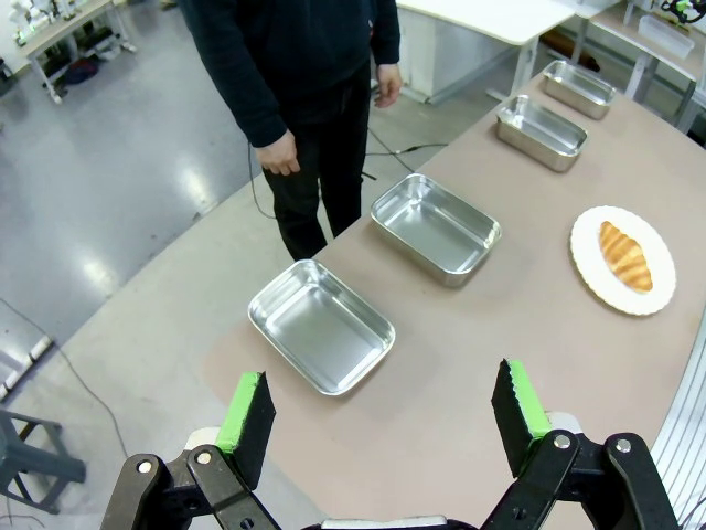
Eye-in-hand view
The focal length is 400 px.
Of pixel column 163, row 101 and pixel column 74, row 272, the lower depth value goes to pixel column 74, row 272.
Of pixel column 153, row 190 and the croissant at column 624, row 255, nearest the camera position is the croissant at column 624, row 255.
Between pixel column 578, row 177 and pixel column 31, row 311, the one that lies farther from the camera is pixel column 31, row 311.
